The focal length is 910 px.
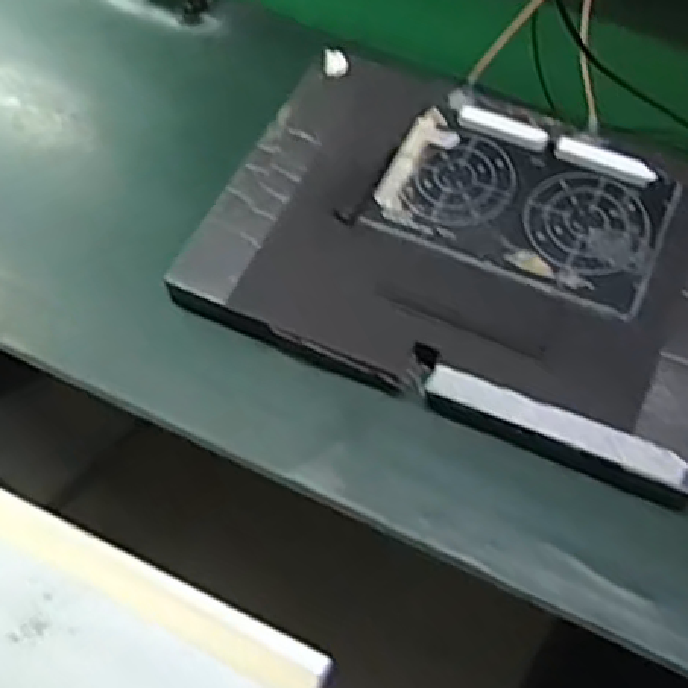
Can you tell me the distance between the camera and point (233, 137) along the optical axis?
29.16 inches

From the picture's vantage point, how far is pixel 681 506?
1.844 ft

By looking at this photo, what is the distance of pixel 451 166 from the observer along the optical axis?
2.251ft

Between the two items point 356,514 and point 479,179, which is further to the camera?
point 479,179

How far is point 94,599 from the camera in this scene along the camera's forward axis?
0.689 meters

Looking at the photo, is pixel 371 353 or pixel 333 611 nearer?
pixel 371 353

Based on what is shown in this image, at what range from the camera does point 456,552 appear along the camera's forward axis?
57.5 centimetres

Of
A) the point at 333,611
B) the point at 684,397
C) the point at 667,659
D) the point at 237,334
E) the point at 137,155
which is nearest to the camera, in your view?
the point at 667,659

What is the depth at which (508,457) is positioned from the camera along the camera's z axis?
0.589 m

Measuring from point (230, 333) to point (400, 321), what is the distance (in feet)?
0.399

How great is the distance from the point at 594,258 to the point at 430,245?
11.7 centimetres

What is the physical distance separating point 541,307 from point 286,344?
7.05 inches

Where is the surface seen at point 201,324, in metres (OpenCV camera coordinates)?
(-0.102, -0.015, 0.661)

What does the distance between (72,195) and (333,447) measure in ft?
1.037

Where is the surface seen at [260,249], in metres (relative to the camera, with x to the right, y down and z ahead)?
(-0.060, -0.069, 0.659)

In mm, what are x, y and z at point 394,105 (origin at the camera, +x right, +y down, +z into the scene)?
(41, -193, 722)

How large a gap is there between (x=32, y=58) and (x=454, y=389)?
50.6 centimetres

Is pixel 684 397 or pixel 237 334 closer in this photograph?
pixel 684 397

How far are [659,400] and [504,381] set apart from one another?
10.3cm

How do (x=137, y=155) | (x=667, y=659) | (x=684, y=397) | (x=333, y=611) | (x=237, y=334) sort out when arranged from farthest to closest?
1. (x=333, y=611)
2. (x=137, y=155)
3. (x=237, y=334)
4. (x=684, y=397)
5. (x=667, y=659)

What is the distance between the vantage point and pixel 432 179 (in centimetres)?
67.9

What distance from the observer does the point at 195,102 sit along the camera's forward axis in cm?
77.4

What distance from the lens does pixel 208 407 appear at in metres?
0.635
